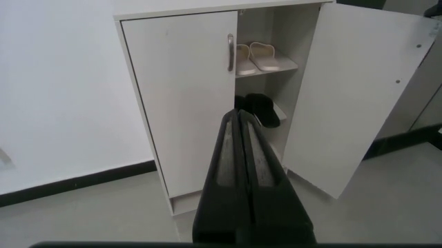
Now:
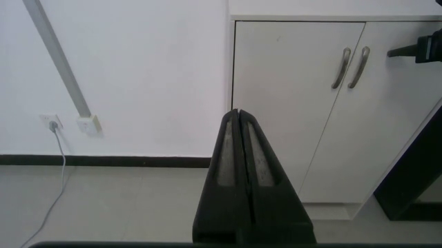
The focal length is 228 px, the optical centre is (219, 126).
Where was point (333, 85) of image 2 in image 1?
[229, 68]
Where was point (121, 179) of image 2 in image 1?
[50, 209]
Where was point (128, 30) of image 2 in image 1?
[14, 44]
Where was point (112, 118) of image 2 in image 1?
[21, 144]
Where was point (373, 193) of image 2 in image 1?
hidden
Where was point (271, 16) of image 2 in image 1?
[149, 13]
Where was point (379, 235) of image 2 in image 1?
[308, 193]
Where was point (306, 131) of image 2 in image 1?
[219, 115]
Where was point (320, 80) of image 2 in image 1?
[216, 66]
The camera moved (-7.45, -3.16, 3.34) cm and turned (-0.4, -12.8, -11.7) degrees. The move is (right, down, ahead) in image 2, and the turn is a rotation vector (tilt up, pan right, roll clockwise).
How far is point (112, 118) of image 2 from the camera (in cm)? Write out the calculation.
Same point in image 1: (21, 144)
Lens distortion: small
Corrected for the turn = (21, 144) rotated by (0.4, 12.8, 11.7) degrees = (97, 110)
Parallax in x = 97 − 112 = -15 px
Pixels from centre = 97 − 219 = -122 px
Depth = (focal length × move right − pixels from centre × move ahead) / parallax = (228 × (-7.45) − (-122) × 3.34) / (-15) = (-1698.6 − (-407.48)) / (-15) = -1291.12 / (-15) = 86.1 cm
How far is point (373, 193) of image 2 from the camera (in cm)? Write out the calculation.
Same point in image 1: hidden, so can't triangulate
Estimated depth ≈ 90.4 cm
